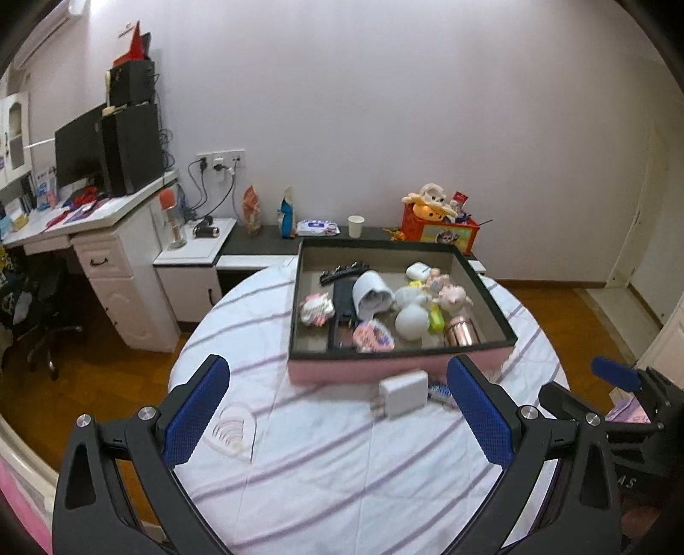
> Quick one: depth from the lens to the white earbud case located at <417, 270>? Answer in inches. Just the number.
17.1
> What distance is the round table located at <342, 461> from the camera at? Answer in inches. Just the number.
8.3
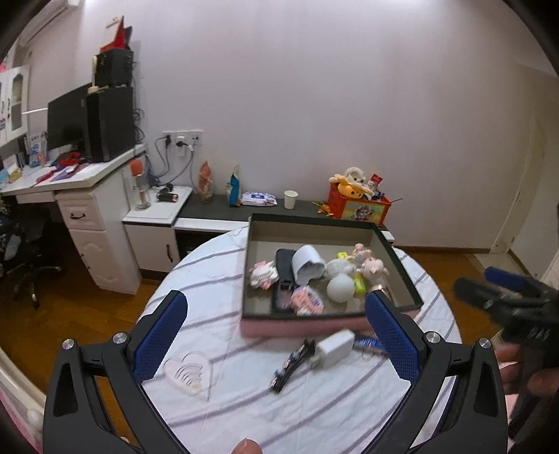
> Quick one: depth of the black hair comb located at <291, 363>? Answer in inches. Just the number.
9.2
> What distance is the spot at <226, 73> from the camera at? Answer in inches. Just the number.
35.3
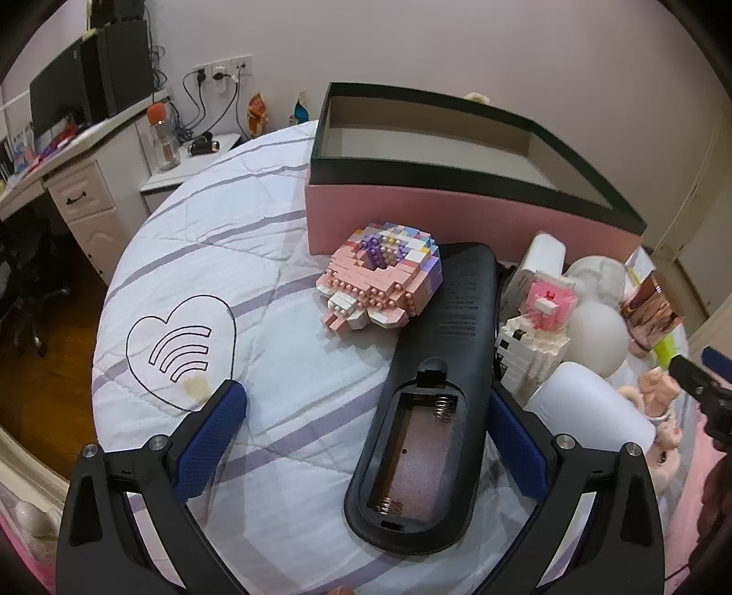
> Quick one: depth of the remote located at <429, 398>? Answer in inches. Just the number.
3.8
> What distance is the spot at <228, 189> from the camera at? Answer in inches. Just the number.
7.7
